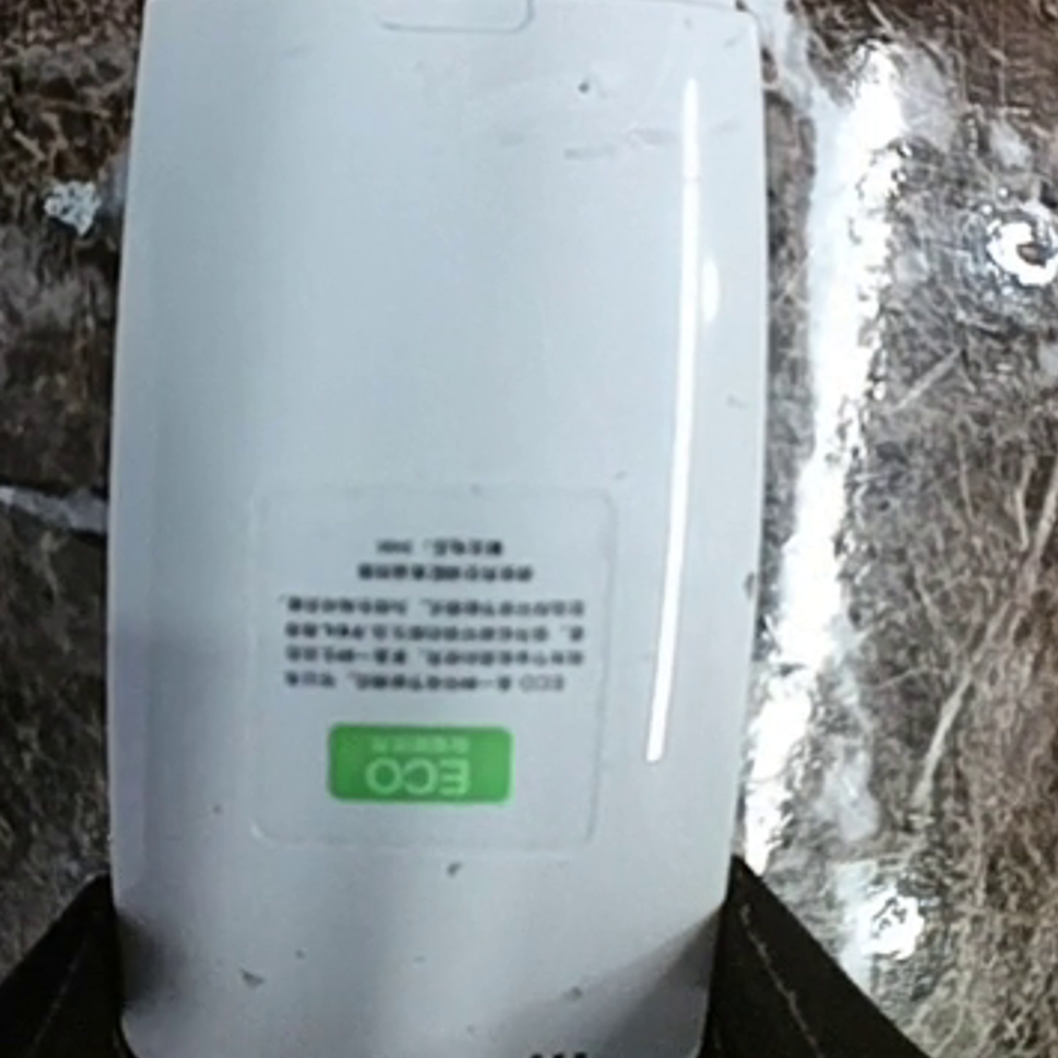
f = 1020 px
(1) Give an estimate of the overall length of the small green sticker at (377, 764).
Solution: 1.5 centimeters
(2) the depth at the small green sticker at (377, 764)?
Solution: 7.9 centimeters
